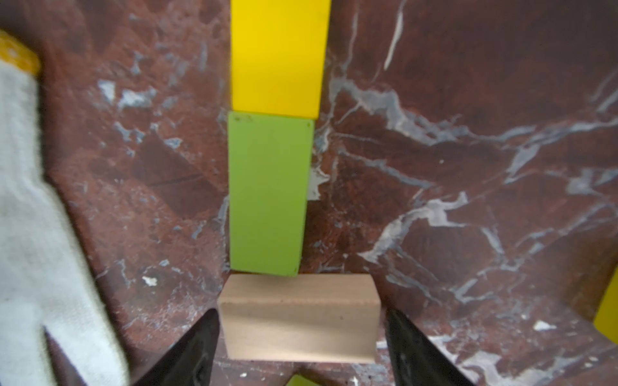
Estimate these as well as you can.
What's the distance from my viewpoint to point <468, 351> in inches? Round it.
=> 4
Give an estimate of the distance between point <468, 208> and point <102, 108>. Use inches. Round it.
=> 5
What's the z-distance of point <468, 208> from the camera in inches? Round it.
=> 3
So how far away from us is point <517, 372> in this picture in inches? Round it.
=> 4
